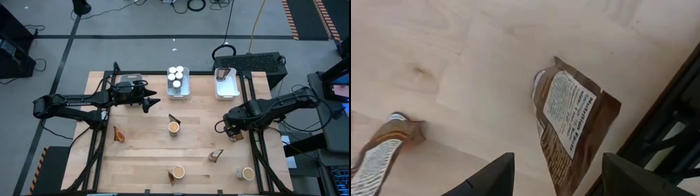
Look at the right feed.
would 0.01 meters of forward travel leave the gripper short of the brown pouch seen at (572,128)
yes
